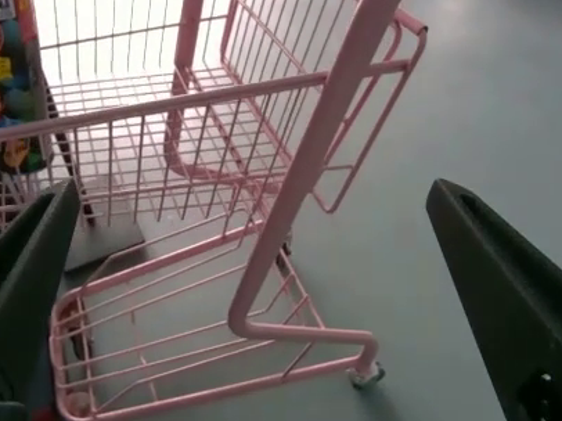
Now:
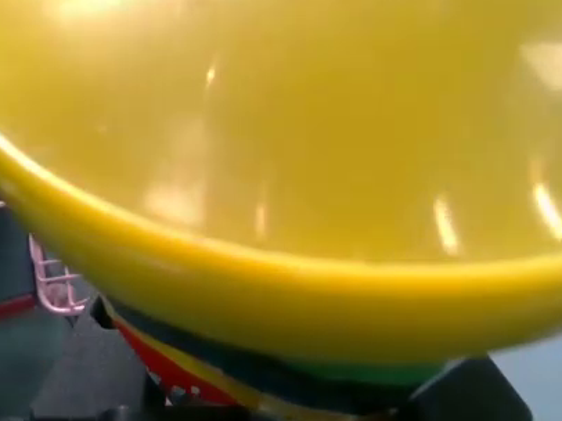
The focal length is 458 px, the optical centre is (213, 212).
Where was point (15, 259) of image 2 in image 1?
[35, 366]
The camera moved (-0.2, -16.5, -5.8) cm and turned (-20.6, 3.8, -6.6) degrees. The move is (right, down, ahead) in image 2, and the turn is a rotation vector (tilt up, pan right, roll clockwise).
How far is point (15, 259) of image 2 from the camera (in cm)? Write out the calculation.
In image 1: (35, 366)
Lens distortion: small
Without the rotation = (35, 366) rotated by (20.6, -3.8, 6.6) degrees = (1, 175)
Shift in y = 175 - 259 = -84 px
Pixels from centre = 175 - 212 = -37 px
Depth = (focal length · move down - pixels from centre · move ahead) / shift = (458 · (-16.5) - (-37) · (-5.8)) / (-84) = (-7557 - 214.6) / (-84) = -7771.6 / (-84) = 92.5 cm
